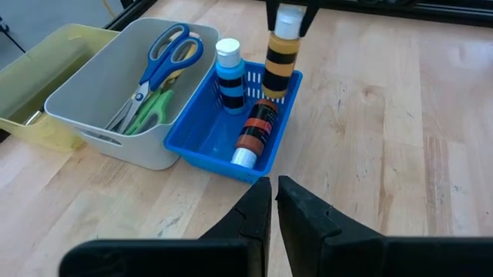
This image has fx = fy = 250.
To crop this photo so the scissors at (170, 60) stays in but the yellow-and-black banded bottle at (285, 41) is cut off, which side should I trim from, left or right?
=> Right
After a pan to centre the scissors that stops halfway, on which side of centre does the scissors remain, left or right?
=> Left
